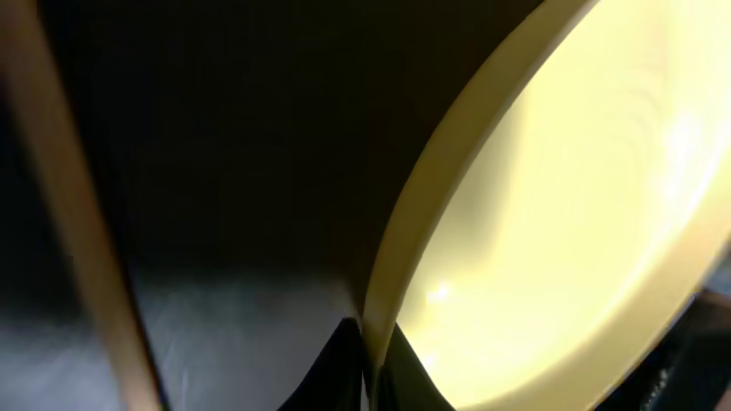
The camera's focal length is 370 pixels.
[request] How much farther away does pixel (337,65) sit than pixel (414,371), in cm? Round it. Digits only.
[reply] 2
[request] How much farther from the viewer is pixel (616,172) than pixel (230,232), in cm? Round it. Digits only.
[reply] 5
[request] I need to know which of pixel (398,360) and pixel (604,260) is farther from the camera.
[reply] pixel (604,260)
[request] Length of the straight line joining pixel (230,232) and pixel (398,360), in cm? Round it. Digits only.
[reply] 5
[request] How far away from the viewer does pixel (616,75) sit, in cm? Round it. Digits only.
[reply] 12
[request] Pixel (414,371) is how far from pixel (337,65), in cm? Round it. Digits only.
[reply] 7
